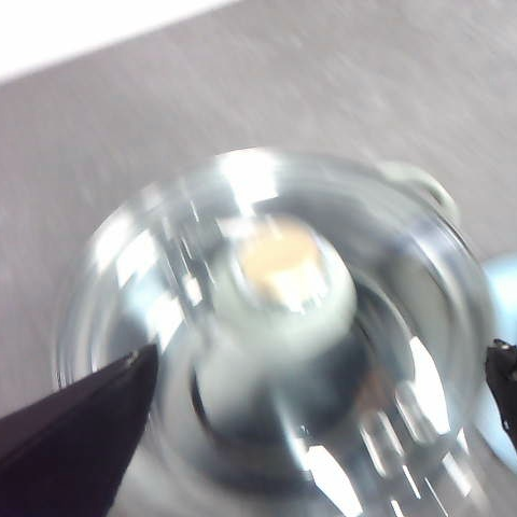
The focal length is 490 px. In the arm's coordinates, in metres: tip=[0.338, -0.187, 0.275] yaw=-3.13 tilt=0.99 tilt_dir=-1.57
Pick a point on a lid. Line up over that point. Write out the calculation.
Lid: pixel (308, 298)
Going straight down, the gripper lands at: (320, 486)
Offset right in the image: about -0.006 m
Offset up in the image: about 0.066 m
Image right, in the arm's axes = (cos(yaw), sin(yaw)) = (cos(-3.13), sin(-3.13)) = (-1.000, -0.012)
Image up, in the arm's axes = (-sin(yaw), cos(yaw)) = (0.012, -1.000)
Move = offset right * image right + offset up * image up = -0.006 * (-1.000, -0.012) + 0.066 * (0.012, -1.000) = (0.007, -0.066) m
New position = tip + move = (0.338, -0.187) + (0.007, -0.066) = (0.345, -0.253) m
Distance to move = sqrt(0.007^2 + (-0.066)^2) = 0.066 m
Lined up already (within 0.02 m)? 0.066 >= 0.02, so no
